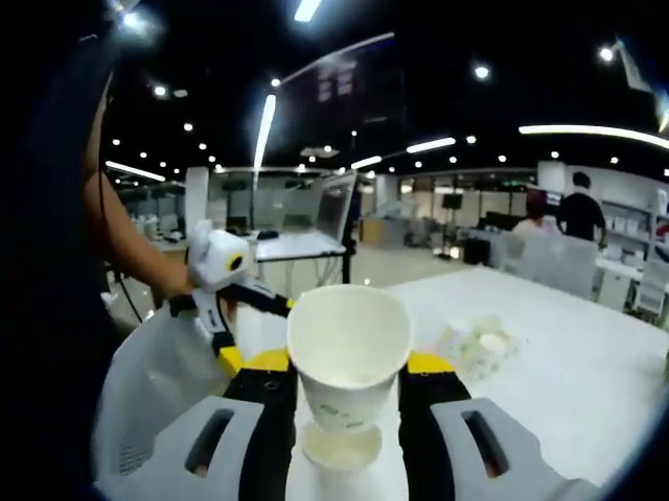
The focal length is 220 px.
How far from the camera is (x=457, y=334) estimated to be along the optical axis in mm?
333

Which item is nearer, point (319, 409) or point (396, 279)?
point (319, 409)

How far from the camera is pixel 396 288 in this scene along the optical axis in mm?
769

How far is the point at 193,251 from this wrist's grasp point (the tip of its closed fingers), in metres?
0.217

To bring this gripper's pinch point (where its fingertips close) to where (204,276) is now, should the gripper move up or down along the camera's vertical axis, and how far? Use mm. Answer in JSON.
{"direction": "up", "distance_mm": 29}

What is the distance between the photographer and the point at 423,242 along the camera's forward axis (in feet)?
18.301

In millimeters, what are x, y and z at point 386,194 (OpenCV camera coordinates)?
(1144, -1605, 5817)

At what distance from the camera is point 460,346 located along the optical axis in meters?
0.329

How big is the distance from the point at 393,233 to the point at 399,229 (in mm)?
204

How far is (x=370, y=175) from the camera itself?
5859 mm

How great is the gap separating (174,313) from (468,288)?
35.20 inches

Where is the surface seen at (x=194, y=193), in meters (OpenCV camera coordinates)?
(-4.741, -1.900, 5.665)

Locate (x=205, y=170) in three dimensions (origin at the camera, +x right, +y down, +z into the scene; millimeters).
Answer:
(-4479, -2672, 5739)

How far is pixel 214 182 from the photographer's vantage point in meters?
5.853

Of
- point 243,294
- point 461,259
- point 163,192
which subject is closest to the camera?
point 243,294

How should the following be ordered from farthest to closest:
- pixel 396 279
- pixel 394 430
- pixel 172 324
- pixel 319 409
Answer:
pixel 396 279, pixel 172 324, pixel 394 430, pixel 319 409

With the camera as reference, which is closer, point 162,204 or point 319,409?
point 319,409

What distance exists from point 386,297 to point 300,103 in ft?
2.787

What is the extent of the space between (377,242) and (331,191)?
189.50 inches

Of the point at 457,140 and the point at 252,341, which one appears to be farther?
the point at 457,140

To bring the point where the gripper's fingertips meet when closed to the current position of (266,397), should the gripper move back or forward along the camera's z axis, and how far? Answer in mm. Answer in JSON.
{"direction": "back", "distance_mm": 70}

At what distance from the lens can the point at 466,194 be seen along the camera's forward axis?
15.929 feet

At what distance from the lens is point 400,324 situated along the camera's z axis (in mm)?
96

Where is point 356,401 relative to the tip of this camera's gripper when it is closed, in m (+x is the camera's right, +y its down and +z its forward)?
(-0.006, 0.008, -0.048)

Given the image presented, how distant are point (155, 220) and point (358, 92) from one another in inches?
295.86

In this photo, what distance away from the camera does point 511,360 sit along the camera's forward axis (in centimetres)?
32.2

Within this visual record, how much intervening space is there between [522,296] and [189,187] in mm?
7709
